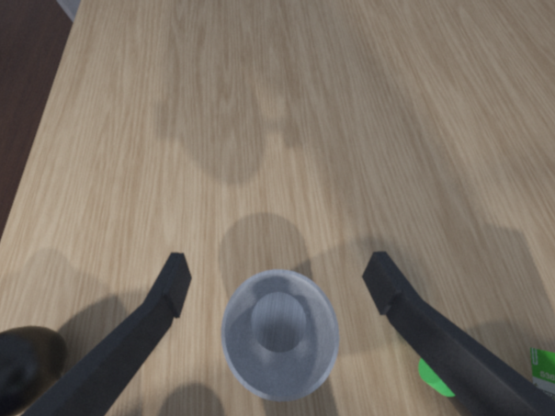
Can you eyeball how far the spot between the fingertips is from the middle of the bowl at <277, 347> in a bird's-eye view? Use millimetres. 42
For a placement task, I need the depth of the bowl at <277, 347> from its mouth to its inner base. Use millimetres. 42
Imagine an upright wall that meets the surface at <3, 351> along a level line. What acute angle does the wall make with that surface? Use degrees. 40
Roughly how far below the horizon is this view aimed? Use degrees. 68
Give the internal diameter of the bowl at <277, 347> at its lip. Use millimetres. 85
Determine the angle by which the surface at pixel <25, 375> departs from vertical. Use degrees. 26
